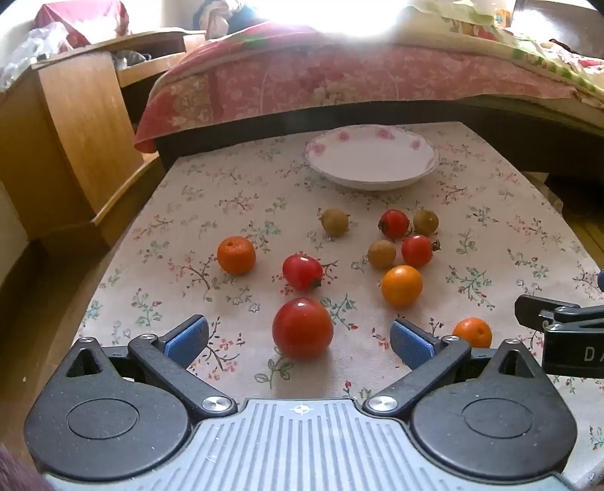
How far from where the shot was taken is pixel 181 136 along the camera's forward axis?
46.8 centimetres

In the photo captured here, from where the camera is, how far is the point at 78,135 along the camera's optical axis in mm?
559

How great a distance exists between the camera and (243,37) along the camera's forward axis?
38.6cm

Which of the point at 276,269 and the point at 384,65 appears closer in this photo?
the point at 276,269

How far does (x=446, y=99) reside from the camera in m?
0.422

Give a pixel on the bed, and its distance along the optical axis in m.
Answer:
(340, 75), 0.419 m

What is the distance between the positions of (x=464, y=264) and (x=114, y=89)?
1.067 m

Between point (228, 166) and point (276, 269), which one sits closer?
point (276, 269)

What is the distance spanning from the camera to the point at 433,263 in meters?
0.244

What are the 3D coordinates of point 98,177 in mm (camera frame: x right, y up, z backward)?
(-613, 236, -668)

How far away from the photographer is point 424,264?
244 millimetres

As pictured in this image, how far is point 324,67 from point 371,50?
9.6 cm

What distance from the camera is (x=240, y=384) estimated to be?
7.25 inches

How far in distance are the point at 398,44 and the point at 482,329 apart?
0.503 metres

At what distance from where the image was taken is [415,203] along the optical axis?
12.22 inches

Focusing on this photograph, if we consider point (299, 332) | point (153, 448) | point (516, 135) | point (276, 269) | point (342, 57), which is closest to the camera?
point (153, 448)

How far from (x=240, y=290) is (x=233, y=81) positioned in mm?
397

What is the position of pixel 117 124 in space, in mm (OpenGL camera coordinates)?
(-616, 440, -723)
